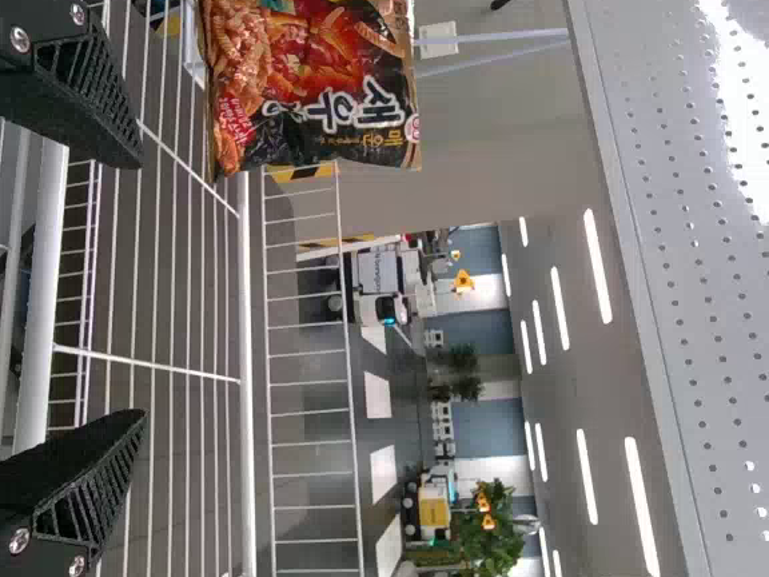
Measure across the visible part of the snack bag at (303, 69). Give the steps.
True size ≈ 18.0 cm
Opposite edges: (207, 72), (411, 66)
Size in the image = √((411 − 207)² + (72 − 66)²) = 204 px
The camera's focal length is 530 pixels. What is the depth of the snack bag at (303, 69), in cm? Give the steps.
Distance from the camera = focal length × true size ÷ size in the image = 530 × 18.0 ÷ 204 = 46.8 cm
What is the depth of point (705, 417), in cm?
39.9
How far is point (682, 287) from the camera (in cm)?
42.6
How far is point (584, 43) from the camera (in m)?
0.498
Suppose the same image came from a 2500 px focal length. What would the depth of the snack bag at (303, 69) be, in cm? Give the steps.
Distance from the camera = focal length × true size ÷ size in the image = 2500 × 18.0 ÷ 204 = 220.6 cm
